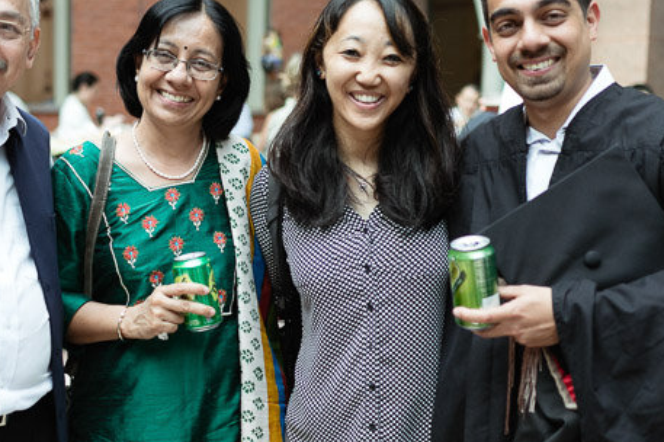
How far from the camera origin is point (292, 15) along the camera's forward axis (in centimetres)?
1278

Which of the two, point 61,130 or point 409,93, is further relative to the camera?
point 61,130

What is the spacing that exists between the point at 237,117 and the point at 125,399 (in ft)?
2.75

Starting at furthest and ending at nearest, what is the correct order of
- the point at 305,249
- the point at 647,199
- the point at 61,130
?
the point at 61,130, the point at 305,249, the point at 647,199

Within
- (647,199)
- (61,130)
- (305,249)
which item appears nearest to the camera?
(647,199)

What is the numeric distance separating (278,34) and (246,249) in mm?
9195

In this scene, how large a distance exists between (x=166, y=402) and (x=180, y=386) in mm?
55

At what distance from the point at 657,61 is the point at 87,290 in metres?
8.46

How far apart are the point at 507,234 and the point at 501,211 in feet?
0.45

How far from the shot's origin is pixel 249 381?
8.03ft

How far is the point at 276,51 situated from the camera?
36.3 feet

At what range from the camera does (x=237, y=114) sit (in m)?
2.65

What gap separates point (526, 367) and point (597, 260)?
0.28 metres

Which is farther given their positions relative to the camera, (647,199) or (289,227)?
(289,227)

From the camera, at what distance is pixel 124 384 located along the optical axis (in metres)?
2.38

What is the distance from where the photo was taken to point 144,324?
224 centimetres

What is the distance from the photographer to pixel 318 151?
2501mm

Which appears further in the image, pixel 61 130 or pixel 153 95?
pixel 61 130

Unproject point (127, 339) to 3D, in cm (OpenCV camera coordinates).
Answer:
(-52, 30, 235)

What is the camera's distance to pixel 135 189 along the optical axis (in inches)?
95.6

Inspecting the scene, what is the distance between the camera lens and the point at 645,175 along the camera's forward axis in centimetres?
205

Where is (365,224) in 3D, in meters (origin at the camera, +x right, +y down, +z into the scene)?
(0.08, 0.01, 2.37)

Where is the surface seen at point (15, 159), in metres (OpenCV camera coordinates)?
(-0.75, -0.15, 2.18)
